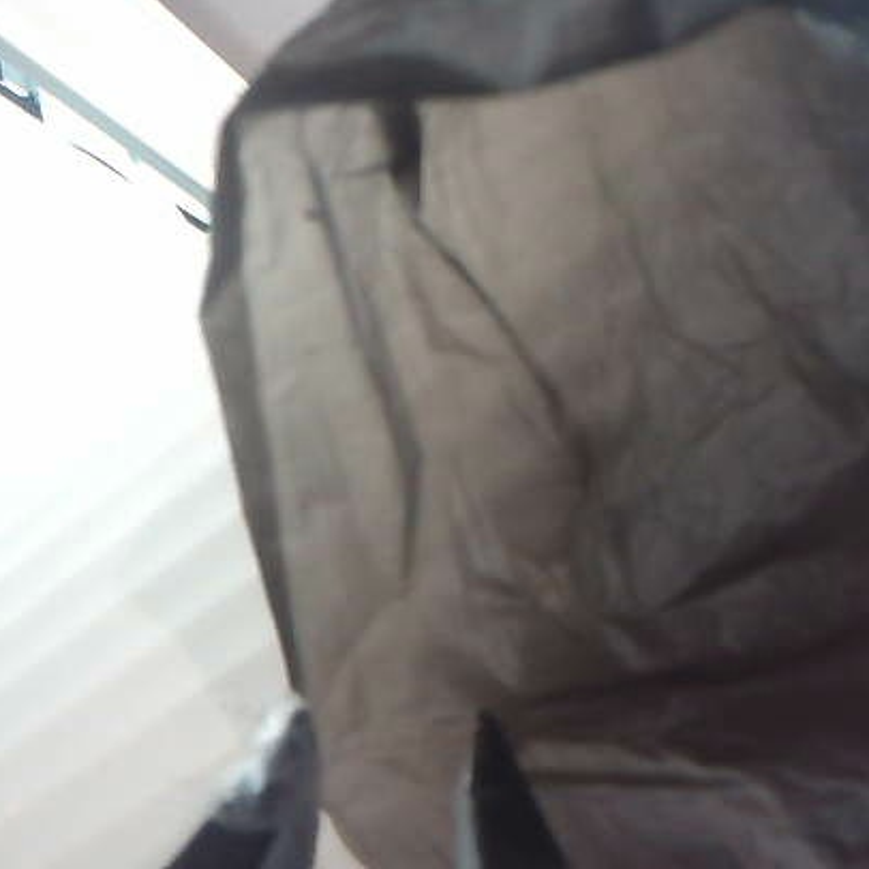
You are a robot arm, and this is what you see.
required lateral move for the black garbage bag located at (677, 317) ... right
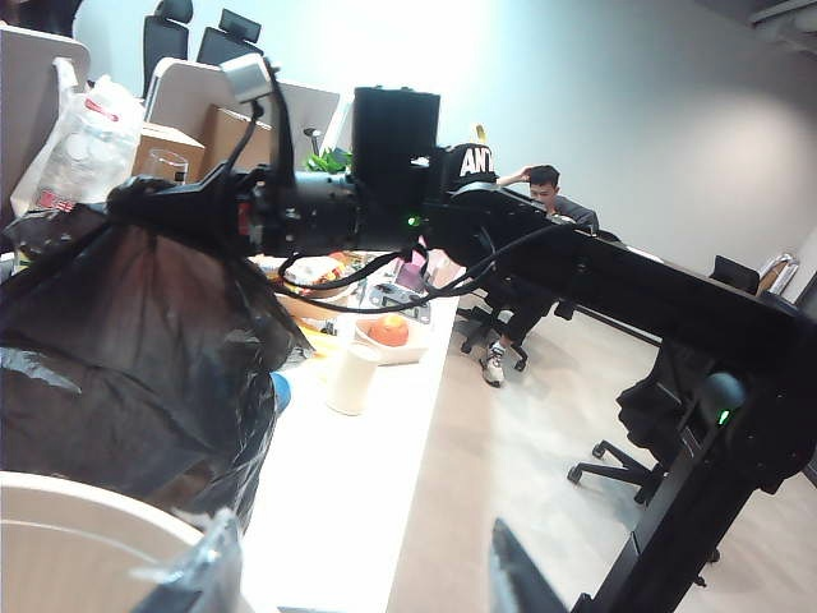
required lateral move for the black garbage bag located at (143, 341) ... left
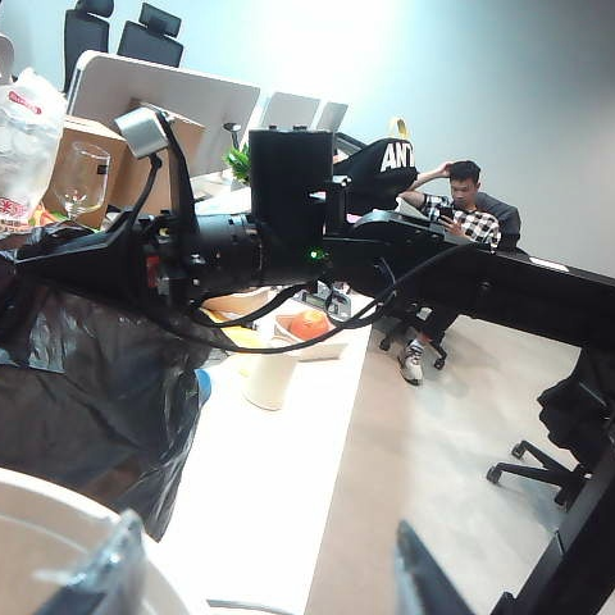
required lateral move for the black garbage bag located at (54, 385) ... left
